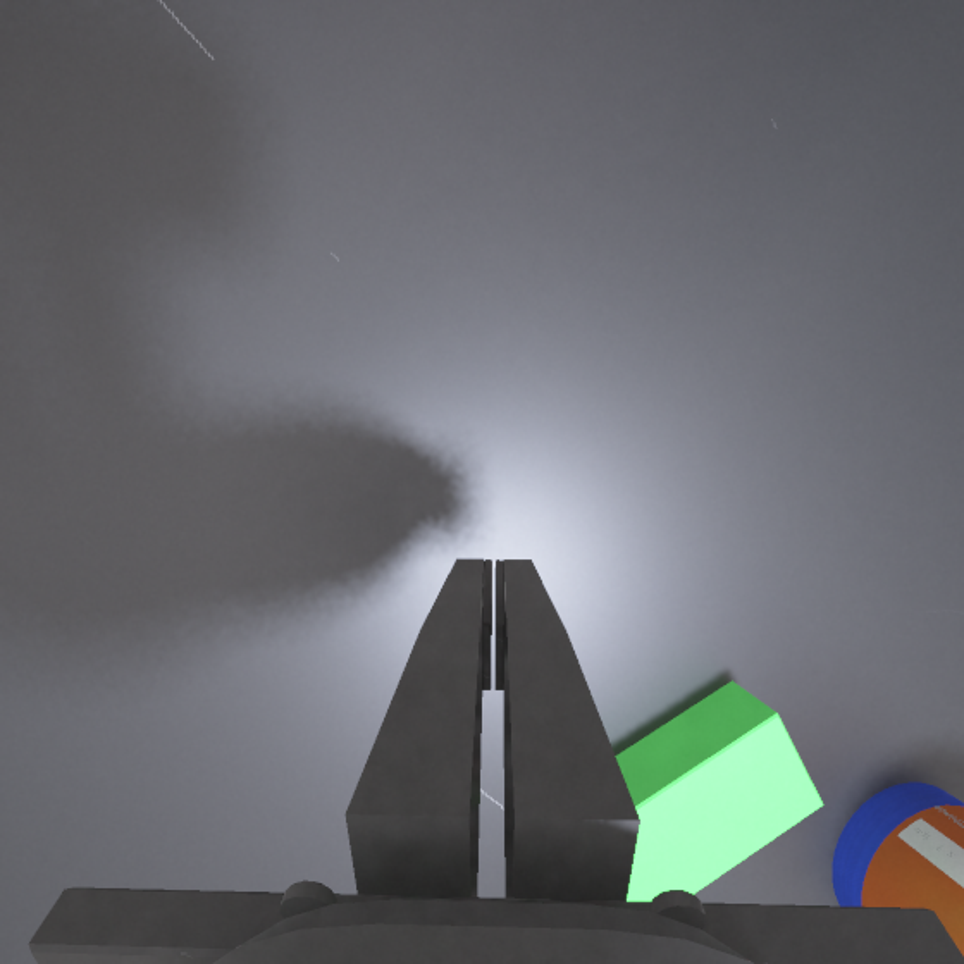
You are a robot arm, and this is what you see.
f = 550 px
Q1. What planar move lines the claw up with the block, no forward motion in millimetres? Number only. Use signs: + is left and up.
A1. -75, -98

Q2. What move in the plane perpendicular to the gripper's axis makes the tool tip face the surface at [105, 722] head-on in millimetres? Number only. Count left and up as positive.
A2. 128, -72

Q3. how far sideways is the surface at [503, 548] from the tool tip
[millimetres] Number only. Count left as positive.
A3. -4

